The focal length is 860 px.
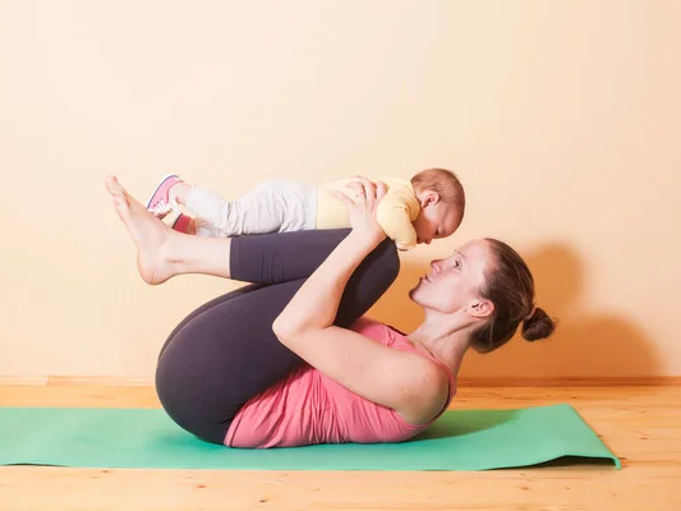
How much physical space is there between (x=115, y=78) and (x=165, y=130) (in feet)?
0.96

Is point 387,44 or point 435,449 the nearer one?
point 435,449

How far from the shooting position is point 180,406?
251 cm

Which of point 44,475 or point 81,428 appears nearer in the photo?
point 44,475

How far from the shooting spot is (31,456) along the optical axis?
2.50 metres

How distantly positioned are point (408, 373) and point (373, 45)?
1.63 meters

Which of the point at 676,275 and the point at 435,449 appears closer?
the point at 435,449

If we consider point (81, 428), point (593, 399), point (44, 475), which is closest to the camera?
point (44, 475)

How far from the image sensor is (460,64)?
11.7 ft

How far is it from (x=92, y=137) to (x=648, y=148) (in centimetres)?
232

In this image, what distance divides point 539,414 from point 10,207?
2.27 metres

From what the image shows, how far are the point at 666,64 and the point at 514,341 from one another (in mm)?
1324

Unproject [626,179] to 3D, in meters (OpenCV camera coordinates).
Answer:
(1.21, -0.32, 3.64)

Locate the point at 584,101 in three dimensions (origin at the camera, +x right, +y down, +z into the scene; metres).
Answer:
(1.02, -0.64, 3.60)

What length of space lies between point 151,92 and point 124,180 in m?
0.38

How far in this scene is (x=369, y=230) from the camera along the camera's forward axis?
7.94 ft

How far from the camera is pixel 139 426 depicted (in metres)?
2.90

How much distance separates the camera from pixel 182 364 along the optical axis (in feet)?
8.10

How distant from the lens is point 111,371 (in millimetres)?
3627

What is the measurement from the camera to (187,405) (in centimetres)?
249

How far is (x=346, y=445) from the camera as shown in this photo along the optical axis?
105 inches

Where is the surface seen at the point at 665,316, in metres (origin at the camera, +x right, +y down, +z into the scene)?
(1.40, 0.26, 3.72)

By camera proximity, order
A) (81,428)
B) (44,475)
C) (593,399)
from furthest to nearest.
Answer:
1. (593,399)
2. (81,428)
3. (44,475)
